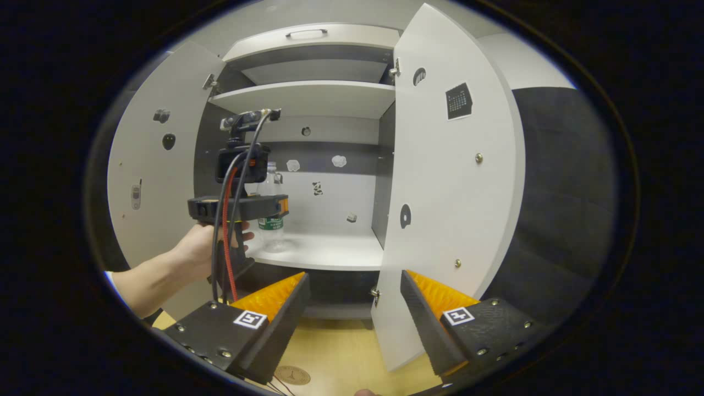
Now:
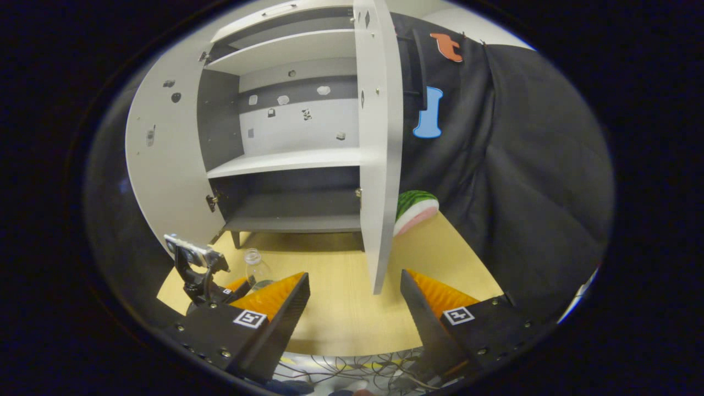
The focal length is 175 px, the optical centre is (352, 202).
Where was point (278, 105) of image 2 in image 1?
[286, 171]
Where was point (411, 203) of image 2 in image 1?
hidden
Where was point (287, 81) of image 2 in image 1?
[299, 141]
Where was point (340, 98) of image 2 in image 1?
[356, 173]
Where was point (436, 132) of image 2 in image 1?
hidden
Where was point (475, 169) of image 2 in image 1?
hidden
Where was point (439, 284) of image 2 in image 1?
on the gripper
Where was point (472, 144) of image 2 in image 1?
hidden
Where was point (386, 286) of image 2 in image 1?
[392, 366]
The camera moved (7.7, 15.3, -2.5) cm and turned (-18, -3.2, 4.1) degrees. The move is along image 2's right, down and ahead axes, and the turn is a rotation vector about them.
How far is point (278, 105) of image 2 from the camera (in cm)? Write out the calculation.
Match in image 1: (286, 171)
Lens distortion: too large to triangulate
Depth ~ 53.7 cm
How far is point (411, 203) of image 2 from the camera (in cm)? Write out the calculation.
Match in image 1: hidden, so can't triangulate
Depth ~ 57.0 cm
